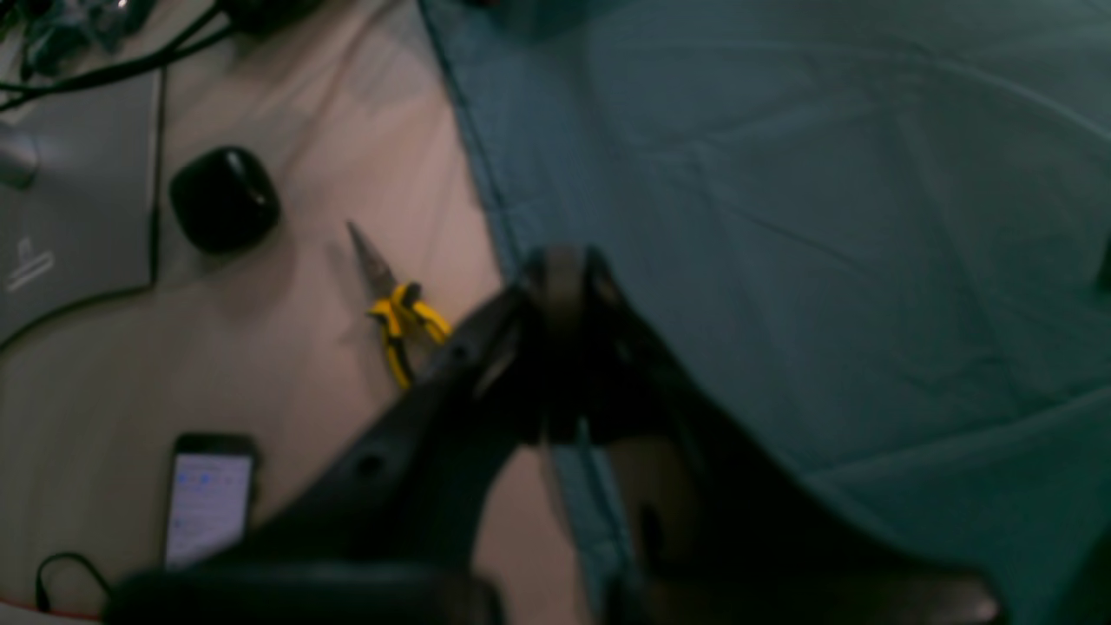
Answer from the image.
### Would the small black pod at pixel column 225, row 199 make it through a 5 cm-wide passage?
No.

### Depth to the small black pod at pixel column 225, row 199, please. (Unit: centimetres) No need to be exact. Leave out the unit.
37

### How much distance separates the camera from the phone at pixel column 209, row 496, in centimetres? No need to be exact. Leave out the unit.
38

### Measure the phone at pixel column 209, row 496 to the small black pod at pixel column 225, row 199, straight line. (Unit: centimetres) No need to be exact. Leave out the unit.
24

